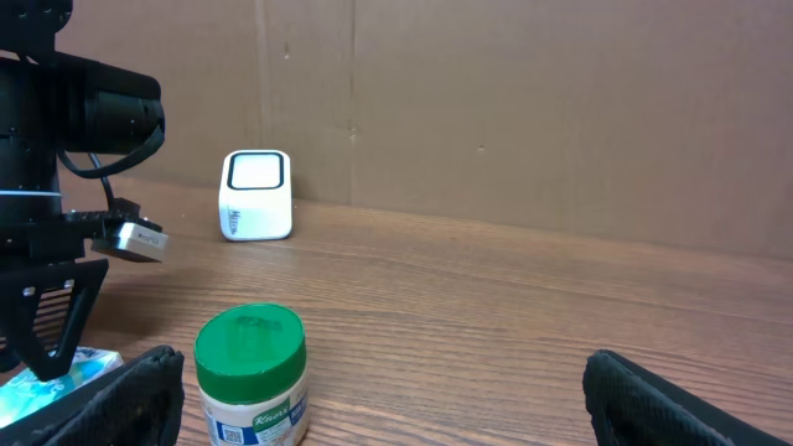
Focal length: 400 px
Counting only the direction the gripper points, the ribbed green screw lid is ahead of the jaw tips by 0.122 m.
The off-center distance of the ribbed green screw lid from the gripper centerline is 0.087 m left.
